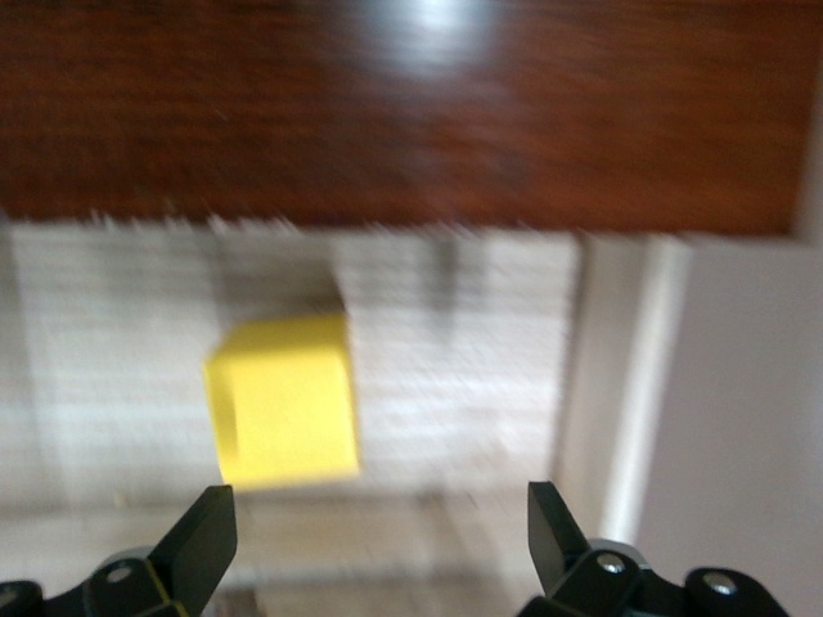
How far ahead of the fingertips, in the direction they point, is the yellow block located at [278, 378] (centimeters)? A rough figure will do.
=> About 3 centimeters.
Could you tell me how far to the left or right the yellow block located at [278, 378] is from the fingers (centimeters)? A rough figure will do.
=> Should be 4 centimeters to the left.
